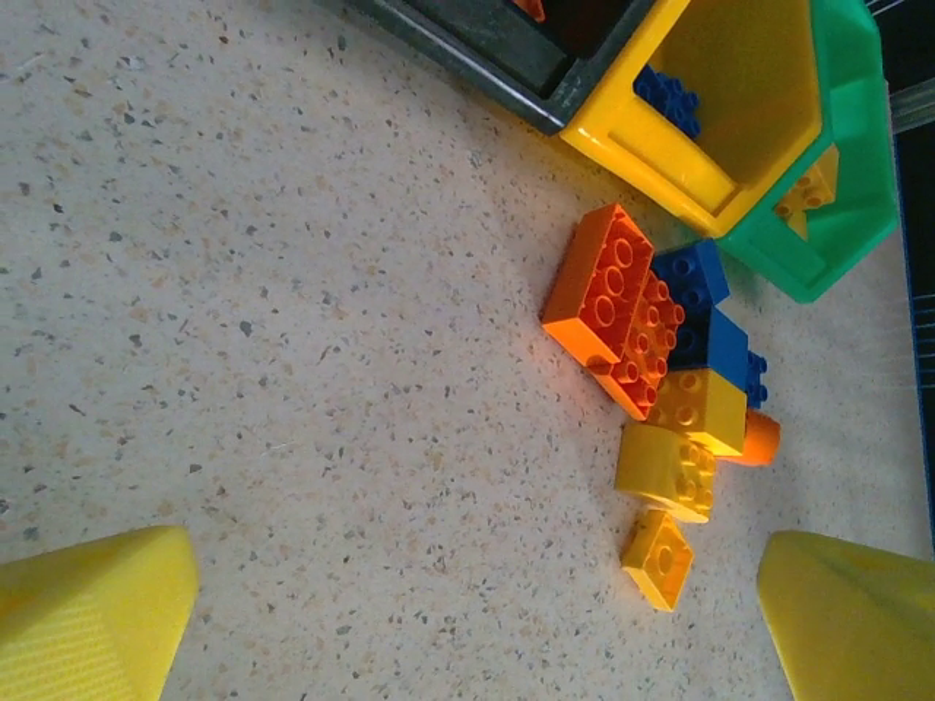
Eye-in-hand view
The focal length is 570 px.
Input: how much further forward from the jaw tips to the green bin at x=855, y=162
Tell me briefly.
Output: 0.303m more.
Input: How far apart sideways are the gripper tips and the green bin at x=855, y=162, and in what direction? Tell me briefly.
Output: Around 0.236m right.
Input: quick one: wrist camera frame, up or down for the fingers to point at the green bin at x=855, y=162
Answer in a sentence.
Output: Nudge it up.
